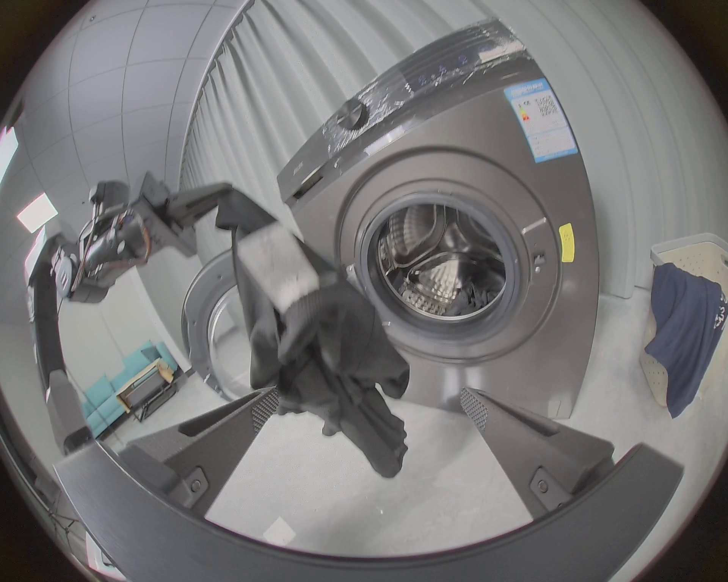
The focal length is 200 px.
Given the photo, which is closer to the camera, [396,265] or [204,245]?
[396,265]

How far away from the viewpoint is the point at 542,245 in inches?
9.01

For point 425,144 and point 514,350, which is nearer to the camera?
point 425,144

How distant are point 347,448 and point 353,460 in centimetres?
5.9

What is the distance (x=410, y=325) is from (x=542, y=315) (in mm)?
281

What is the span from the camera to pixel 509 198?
0.231 metres

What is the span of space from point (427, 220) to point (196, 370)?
30.71 inches

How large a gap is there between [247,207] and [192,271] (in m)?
4.189

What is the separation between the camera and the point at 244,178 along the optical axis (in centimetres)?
130.3

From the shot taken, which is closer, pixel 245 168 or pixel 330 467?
pixel 330 467

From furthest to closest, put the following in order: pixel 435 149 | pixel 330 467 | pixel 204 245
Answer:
pixel 204 245 → pixel 330 467 → pixel 435 149

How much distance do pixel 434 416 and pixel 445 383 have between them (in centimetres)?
17.5

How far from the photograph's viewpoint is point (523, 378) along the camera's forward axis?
33.2 cm

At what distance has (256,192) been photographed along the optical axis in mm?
1296

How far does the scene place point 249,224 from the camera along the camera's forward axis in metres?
0.167

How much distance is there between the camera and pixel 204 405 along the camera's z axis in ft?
3.840

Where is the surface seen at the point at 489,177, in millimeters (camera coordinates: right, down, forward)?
(180, -164, 232)

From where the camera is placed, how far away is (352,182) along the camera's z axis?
35.2 centimetres

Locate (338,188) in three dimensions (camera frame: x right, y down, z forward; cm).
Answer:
(-5.5, -21.0, 37.6)

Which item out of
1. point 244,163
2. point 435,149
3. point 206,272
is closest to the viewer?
point 435,149

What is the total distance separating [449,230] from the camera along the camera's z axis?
564 millimetres

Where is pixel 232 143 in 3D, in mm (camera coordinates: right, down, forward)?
(-1097, -1215, 1199)

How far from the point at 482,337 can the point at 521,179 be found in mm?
293
